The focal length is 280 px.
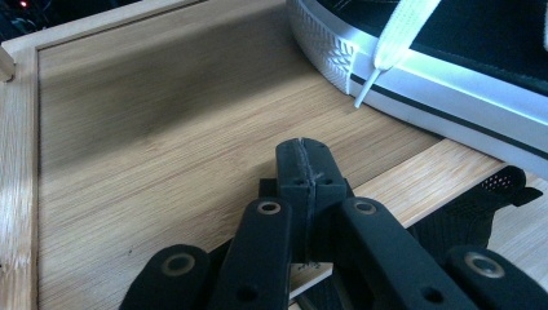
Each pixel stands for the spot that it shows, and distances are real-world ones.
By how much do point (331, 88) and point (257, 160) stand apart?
0.057m

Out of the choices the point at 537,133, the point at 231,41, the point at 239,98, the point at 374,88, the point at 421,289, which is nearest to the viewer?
the point at 421,289

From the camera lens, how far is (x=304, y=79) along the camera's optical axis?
0.496ft

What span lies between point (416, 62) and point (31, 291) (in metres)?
0.161

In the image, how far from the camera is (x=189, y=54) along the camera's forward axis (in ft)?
0.565

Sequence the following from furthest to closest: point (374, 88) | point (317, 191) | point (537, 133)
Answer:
1. point (374, 88)
2. point (537, 133)
3. point (317, 191)

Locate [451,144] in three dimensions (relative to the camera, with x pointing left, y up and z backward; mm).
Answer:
(-74, 5, -116)

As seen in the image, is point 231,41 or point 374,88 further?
point 231,41

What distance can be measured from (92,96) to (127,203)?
0.262 feet

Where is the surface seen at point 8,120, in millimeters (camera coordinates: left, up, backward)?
(140, 18, -147)

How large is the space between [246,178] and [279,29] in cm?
11.4

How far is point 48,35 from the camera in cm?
19.6

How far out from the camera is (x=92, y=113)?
148 millimetres

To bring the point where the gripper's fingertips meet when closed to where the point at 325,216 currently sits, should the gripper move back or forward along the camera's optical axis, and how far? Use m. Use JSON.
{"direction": "back", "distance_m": 0.036}

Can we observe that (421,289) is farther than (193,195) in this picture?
No

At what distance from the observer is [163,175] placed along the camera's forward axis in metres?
0.121

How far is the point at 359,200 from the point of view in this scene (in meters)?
0.074

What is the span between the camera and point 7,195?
0.118m

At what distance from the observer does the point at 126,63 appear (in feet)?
0.565

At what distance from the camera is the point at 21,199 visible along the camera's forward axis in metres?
0.117

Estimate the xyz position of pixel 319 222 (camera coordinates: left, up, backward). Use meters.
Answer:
(-0.013, -0.019, -0.078)

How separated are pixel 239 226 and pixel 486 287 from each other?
48mm

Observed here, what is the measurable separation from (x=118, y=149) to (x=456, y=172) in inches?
5.78

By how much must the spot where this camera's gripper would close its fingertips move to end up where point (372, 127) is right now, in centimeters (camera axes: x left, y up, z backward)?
(-3.5, 2.0, -1.4)

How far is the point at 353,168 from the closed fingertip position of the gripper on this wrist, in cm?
2.3

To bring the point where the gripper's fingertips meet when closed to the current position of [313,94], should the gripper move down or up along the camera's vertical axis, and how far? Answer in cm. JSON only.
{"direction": "up", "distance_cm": 3.8}

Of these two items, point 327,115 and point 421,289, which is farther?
point 327,115
